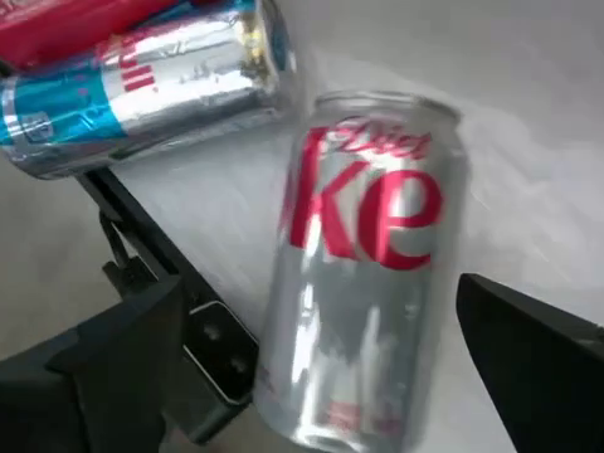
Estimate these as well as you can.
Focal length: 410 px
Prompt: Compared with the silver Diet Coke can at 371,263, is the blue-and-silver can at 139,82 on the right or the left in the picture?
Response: left

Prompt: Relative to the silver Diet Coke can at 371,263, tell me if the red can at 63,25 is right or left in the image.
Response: left

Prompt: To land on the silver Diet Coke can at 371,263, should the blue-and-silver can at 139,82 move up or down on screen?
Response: down

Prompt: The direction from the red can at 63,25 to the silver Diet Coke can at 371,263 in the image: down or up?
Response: down

